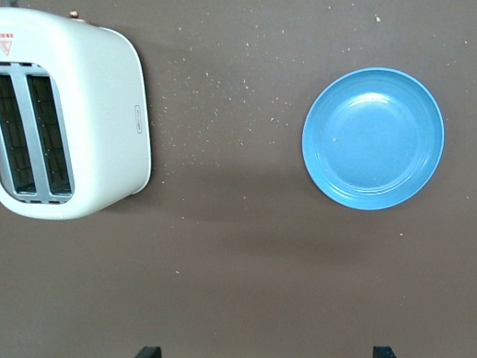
For my lab report, what is the width of the blue plate near <373, 132>? (in millimeters) Tell me briefly. -> Somewhere near 196 millimetres.
Let me know the depth of the blue plate near <373, 132>. (in millimeters) Tell me briefly. -> Depth: 514 millimetres.
